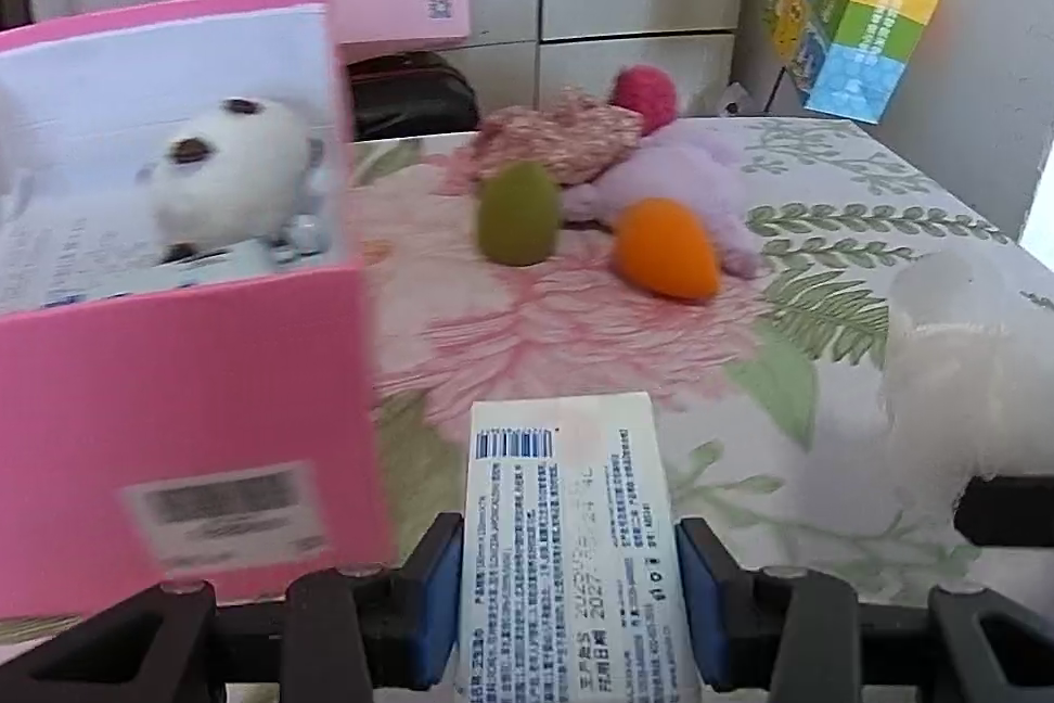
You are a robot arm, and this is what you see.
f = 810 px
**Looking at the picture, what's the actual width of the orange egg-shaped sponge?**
around 1.7 inches

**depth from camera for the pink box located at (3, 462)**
around 6.4 inches

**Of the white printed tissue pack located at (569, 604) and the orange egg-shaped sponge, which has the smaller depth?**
the white printed tissue pack

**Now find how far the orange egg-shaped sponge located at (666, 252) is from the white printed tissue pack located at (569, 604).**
around 9.5 inches

